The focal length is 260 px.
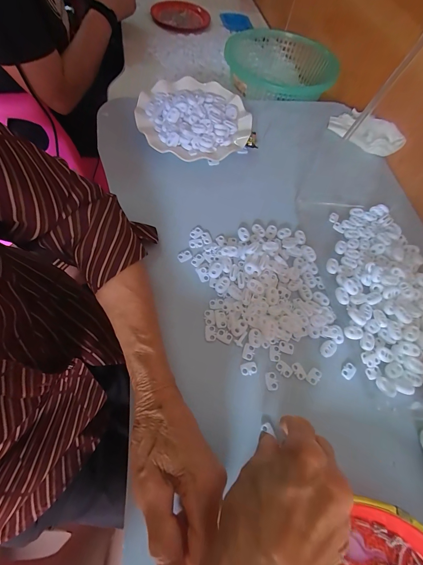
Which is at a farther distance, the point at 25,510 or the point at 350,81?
the point at 350,81

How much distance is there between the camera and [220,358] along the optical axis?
29.2 cm

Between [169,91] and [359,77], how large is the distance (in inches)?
15.91

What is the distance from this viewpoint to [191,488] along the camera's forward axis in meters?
0.19

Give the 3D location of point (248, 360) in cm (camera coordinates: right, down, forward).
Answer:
(4.0, 8.6, 29.6)

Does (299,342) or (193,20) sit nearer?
(299,342)

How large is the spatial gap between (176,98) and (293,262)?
33.3 centimetres

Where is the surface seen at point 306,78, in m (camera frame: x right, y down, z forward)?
(0.233, -0.502, 0.641)

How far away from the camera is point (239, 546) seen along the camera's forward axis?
0.484ft

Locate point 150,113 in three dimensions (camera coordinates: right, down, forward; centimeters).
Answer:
(-9.7, -27.0, 41.2)

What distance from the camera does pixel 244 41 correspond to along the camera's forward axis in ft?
2.06

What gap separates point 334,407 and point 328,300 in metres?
0.12

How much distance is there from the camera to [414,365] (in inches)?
11.81

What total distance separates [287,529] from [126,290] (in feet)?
0.70

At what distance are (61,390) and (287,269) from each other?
0.35 meters

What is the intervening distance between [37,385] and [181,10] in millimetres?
1097

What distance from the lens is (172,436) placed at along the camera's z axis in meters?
0.20

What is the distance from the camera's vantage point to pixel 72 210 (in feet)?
0.85

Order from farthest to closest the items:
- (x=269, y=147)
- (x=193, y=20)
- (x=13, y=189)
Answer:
(x=193, y=20)
(x=269, y=147)
(x=13, y=189)

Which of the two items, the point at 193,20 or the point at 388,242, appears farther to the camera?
the point at 193,20

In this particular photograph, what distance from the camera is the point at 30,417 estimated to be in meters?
0.31

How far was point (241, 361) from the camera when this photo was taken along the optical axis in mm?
294

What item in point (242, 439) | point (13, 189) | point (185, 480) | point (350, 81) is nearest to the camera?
point (185, 480)
